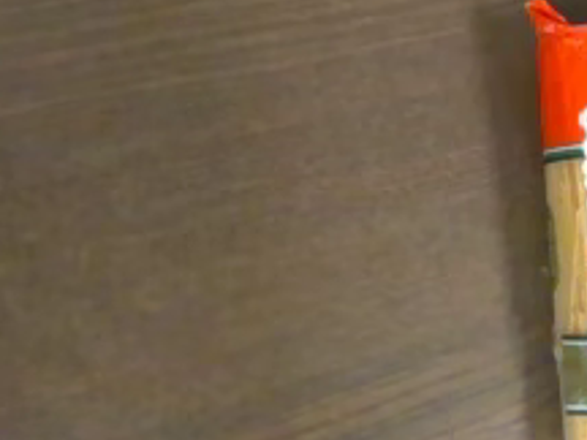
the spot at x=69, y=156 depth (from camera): 15 in
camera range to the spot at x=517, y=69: 15 in
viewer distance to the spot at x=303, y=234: 15 in
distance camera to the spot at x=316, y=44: 15 in
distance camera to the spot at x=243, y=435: 15 in
